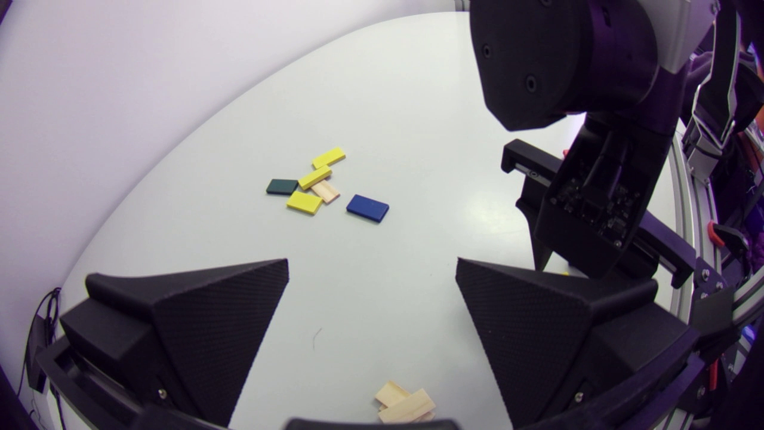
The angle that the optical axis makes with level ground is 54°.
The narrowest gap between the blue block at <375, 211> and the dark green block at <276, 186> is 8.0 centimetres.
